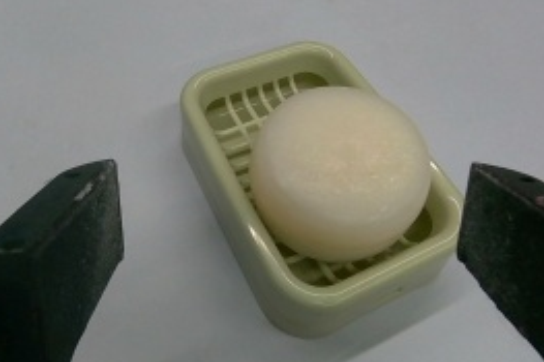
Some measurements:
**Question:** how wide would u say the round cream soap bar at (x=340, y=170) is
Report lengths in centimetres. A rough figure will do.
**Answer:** 6

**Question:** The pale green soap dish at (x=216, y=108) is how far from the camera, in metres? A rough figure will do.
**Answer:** 0.21

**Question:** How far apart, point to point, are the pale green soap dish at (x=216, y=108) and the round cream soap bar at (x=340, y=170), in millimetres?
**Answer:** 79

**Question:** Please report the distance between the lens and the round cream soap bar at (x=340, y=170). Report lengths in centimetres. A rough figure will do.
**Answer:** 16

